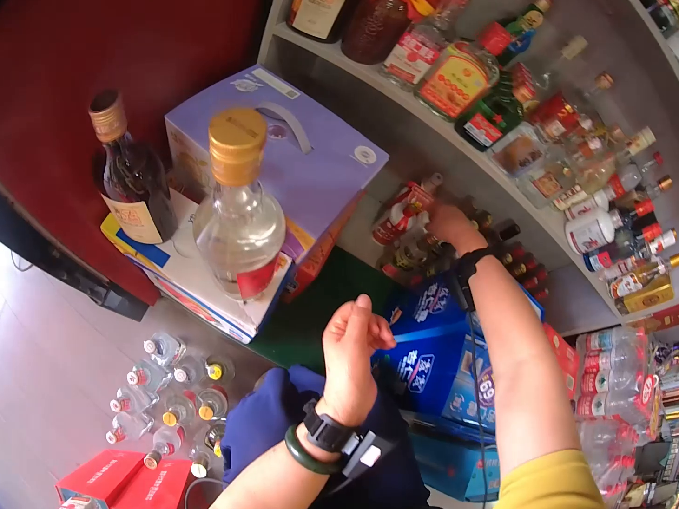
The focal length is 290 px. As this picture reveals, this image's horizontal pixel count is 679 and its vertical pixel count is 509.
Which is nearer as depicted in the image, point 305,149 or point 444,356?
point 305,149

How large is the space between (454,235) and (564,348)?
0.438m

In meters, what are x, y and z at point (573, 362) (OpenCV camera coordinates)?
(0.565, 0.262, 0.480)

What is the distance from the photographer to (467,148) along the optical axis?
1.228 feet

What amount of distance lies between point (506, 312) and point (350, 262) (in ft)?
1.588

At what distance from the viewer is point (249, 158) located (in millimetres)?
129

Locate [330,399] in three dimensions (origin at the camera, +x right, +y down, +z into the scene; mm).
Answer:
(-10, 150, 267)

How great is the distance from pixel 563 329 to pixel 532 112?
2.200 feet

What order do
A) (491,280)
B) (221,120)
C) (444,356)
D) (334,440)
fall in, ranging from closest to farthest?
1. (221,120)
2. (334,440)
3. (491,280)
4. (444,356)

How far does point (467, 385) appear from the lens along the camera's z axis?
0.401m

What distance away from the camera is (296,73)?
60.1 centimetres

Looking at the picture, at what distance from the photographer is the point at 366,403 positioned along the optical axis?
27.6 cm

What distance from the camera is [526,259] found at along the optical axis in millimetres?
728

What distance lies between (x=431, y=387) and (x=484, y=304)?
175 millimetres

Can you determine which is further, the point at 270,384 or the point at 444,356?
the point at 444,356

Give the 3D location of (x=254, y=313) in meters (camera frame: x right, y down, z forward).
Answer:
(-0.102, 0.070, 0.329)

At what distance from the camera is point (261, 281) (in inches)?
10.93

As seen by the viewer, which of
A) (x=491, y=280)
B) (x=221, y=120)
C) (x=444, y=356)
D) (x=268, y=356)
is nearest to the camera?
(x=221, y=120)

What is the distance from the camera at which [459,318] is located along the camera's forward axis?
0.433 metres

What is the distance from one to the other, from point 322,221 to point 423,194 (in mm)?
492

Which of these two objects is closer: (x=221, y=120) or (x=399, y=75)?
(x=221, y=120)

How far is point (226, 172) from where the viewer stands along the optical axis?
0.132 m

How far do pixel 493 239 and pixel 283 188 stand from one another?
2.153ft
